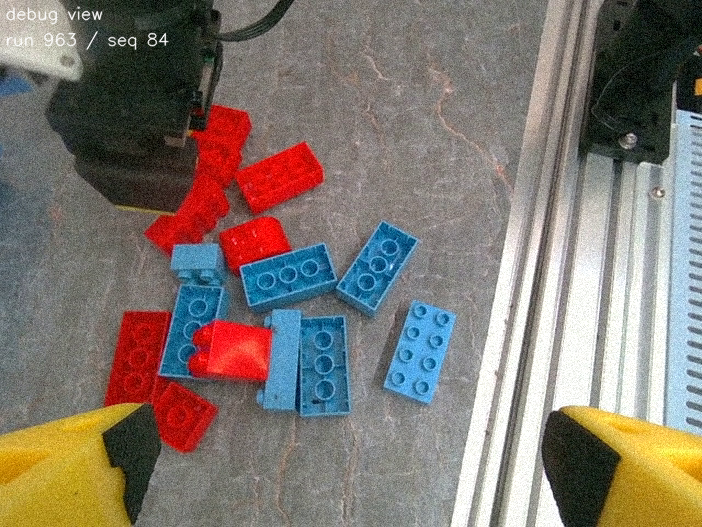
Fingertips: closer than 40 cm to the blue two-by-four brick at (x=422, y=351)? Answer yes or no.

Yes

